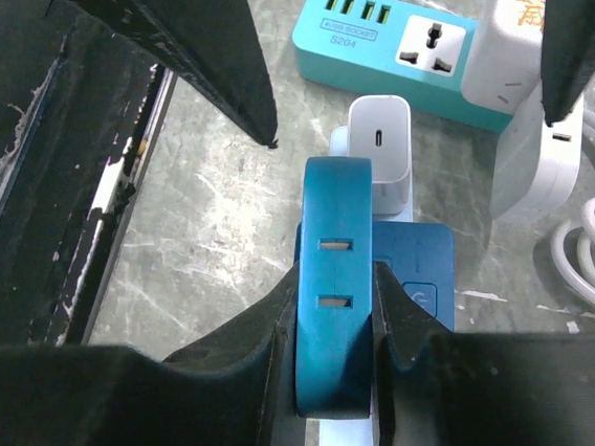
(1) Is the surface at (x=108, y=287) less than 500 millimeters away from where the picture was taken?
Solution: yes
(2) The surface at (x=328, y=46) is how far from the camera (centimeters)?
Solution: Around 25.6 centimeters.
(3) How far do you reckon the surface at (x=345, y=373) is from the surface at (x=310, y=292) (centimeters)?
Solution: Roughly 1.9 centimeters.
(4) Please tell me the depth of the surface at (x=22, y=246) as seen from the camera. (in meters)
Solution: The camera is 0.281 meters from the surface at (x=22, y=246).
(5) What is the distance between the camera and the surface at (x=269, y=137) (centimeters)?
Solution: Depth: 14.7 centimeters.
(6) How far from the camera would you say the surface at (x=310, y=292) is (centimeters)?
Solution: It's 10.2 centimeters away.
